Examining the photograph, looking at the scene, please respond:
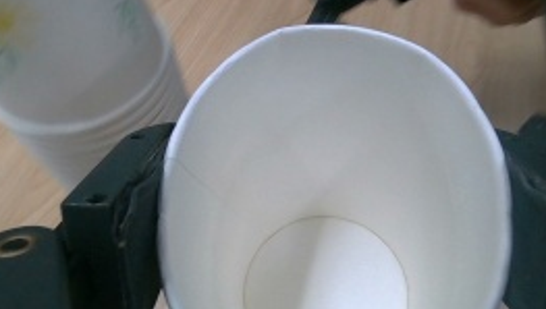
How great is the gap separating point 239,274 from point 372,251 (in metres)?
0.042

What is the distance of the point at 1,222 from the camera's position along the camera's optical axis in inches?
9.98

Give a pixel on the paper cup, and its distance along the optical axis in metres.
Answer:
[335, 214], 0.148 metres

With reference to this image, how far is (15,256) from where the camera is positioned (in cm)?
6.9

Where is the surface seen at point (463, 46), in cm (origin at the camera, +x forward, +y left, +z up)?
(30.5, -13.2, 7.4)

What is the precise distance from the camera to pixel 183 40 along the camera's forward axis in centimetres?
32.5

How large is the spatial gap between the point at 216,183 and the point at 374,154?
42 millimetres

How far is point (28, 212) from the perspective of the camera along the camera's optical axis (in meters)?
0.256

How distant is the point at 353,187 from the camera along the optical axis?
0.133 metres

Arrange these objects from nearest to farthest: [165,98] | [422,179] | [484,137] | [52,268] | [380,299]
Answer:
[52,268] → [484,137] → [422,179] → [380,299] → [165,98]

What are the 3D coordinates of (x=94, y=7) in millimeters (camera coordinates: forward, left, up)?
(140, 54, 45)

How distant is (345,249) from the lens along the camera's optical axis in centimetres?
14.2

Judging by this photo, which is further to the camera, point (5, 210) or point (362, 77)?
point (5, 210)

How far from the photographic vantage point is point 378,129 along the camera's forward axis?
4.34 inches

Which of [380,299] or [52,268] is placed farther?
[380,299]

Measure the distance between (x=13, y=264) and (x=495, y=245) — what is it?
0.081 metres

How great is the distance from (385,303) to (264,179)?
50 millimetres

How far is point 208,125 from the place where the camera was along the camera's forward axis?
0.096 m
